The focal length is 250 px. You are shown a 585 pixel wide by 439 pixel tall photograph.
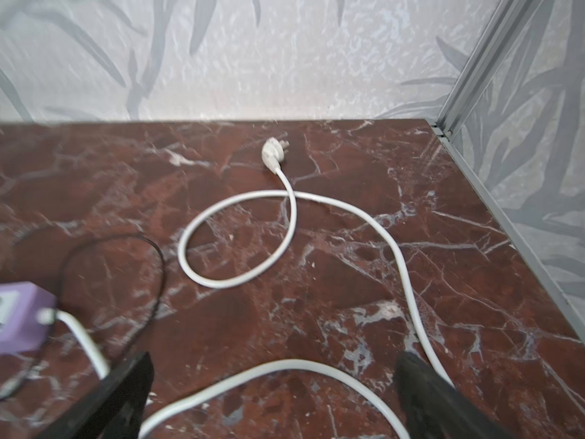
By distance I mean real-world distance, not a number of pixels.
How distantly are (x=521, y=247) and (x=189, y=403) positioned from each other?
453 millimetres

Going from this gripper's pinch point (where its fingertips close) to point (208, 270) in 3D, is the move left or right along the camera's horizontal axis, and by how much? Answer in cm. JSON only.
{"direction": "left", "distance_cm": 8.4}

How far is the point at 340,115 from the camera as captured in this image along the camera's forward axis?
501 mm

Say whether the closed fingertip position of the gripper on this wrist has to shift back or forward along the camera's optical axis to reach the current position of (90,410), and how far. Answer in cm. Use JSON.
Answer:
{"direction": "back", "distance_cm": 3.3}

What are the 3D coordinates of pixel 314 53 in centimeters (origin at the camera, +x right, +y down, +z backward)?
(3.5, -25.8, -41.7)

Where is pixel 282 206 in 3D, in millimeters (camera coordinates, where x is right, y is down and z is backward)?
(-15, -16, -327)

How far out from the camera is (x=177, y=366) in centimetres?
20.7

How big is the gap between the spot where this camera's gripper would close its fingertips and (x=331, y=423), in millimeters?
148

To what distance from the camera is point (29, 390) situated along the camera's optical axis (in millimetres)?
183

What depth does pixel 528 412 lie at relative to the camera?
22.0 centimetres

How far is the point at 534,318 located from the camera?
0.271 meters

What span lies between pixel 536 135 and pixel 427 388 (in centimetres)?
45.0

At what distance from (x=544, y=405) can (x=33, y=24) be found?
74.0cm

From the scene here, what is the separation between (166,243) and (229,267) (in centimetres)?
8.2

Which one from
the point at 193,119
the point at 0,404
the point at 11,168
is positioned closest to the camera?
the point at 0,404

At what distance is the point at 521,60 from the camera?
40.1cm

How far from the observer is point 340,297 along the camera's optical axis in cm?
26.1

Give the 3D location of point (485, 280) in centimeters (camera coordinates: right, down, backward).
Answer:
(21.0, 6.3, -29.1)

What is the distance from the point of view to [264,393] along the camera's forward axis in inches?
8.00

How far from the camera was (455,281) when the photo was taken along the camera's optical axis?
287 mm

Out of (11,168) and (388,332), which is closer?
(388,332)

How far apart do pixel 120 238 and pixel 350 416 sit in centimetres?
29.0

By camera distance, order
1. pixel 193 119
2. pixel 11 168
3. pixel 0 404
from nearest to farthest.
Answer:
1. pixel 0 404
2. pixel 11 168
3. pixel 193 119

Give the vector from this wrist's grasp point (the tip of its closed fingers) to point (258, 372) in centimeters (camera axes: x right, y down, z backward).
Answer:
(-2.2, 7.1, -11.4)

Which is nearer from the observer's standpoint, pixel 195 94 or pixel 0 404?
pixel 0 404

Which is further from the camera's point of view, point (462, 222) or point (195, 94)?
point (195, 94)

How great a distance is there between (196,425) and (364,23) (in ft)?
1.695
